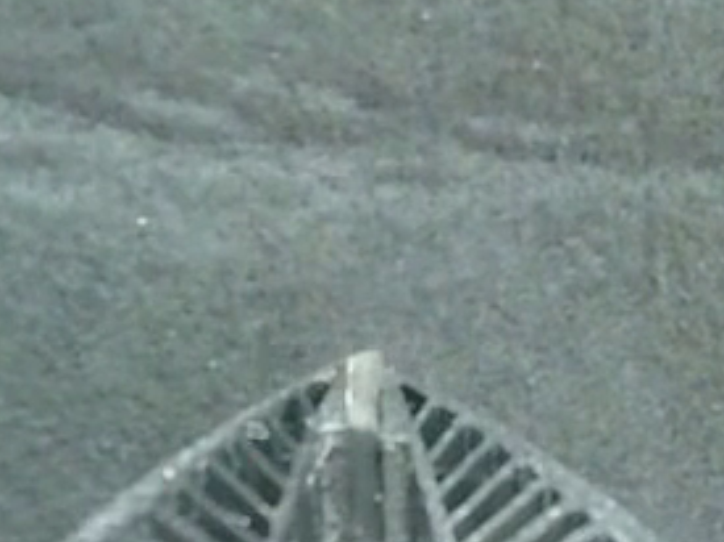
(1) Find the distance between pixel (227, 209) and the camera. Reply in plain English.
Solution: Around 15.0 cm.
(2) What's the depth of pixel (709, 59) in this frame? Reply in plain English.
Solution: Approximately 16.1 cm.
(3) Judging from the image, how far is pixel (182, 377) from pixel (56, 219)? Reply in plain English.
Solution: approx 2.5 cm
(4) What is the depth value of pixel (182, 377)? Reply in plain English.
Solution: 14.7 cm or so.
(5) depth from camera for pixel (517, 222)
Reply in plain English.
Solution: I'd say 15.6 cm.
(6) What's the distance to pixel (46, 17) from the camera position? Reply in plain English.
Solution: 15.6 cm.
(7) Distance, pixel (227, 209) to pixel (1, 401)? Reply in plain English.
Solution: Around 3.4 cm, point to point.
